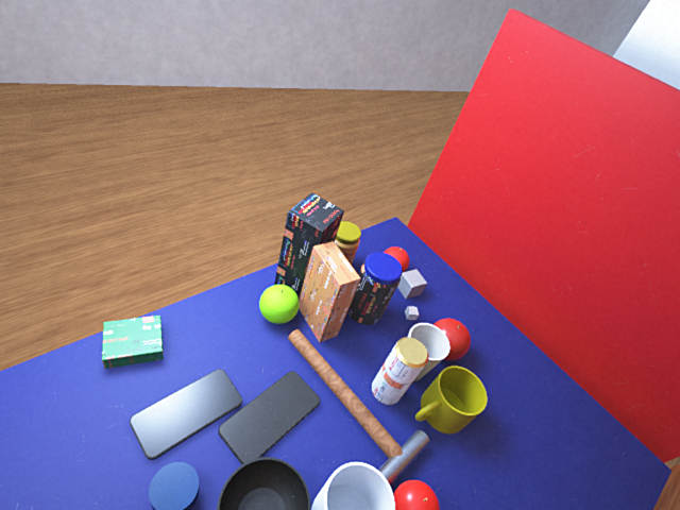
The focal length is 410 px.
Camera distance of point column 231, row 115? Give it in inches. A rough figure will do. About 98 inches.
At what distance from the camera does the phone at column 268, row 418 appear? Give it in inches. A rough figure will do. About 25 inches.
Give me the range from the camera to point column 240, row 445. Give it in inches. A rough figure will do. About 23 inches.
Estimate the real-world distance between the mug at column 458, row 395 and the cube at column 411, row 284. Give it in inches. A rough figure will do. About 9 inches.
